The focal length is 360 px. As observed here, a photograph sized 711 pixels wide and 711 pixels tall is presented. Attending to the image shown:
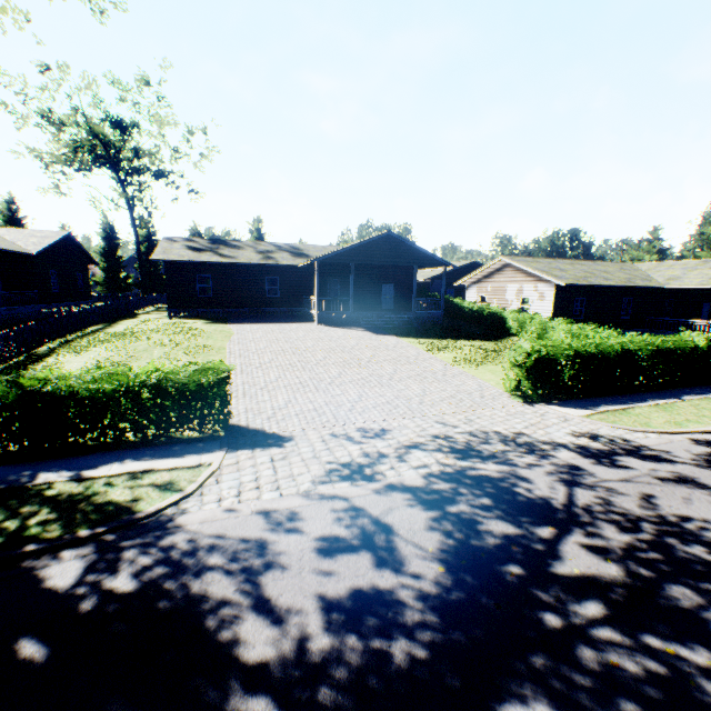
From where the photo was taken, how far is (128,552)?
5164 mm

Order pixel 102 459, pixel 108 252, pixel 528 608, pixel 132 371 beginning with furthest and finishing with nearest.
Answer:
pixel 108 252, pixel 132 371, pixel 102 459, pixel 528 608

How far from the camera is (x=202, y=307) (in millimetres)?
26859

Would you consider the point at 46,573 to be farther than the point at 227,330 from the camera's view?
No

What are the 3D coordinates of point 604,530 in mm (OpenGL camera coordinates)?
(4094, -2872, -5836)

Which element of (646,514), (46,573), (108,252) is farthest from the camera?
(108,252)

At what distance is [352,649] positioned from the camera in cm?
383

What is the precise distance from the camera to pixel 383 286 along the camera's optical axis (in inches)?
1236

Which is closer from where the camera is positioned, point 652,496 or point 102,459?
point 652,496

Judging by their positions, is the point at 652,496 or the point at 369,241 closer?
the point at 652,496

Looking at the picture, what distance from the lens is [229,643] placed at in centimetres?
387

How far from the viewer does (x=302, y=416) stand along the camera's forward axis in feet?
35.0

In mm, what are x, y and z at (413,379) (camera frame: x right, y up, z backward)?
(2371, -971, -14453)

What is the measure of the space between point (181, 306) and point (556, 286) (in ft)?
89.1

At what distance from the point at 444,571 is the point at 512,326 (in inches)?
915

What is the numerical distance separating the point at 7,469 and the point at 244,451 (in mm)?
4661

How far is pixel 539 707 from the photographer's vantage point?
131 inches

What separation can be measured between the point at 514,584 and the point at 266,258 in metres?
26.9

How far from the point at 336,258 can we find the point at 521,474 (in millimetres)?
19873

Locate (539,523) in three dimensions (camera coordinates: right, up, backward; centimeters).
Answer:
(309, -283, -598)

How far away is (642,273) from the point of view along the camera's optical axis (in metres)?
30.3

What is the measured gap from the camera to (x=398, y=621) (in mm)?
4164

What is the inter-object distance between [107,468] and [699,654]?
9.60 metres
